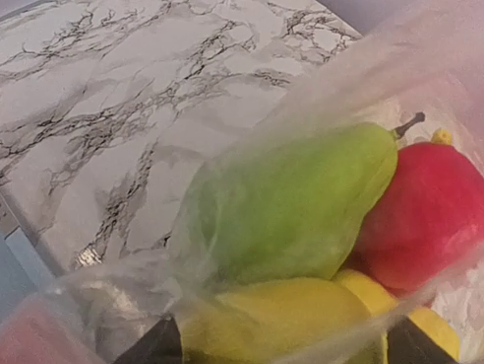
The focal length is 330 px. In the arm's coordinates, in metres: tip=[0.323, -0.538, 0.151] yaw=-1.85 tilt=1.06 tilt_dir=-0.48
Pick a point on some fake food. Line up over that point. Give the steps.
Fake food: at (294, 206)
Going straight down, the gripper lands at: (218, 351)
Gap right in the picture ≈ 0.006 m
Gap up in the picture ≈ 0.048 m
Picture right, in the arm's axes = (cos(yaw), sin(yaw)) = (cos(-1.85), sin(-1.85)) = (-0.276, -0.961)
Picture up, in the arm's axes = (-sin(yaw), cos(yaw)) = (0.961, -0.276)
Move = gap right × picture right + gap up × picture up = 0.006 × (-0.276, -0.961) + 0.048 × (0.961, -0.276) = (0.044, -0.019) m
Goal = tip + move = (0.323, -0.538) + (0.044, -0.019) = (0.367, -0.557) m
Distance to move = √(0.044² + (-0.019)²) = 0.048 m
Already lined up (within 0.02 m)? 0.048 ≥ 0.02, so no
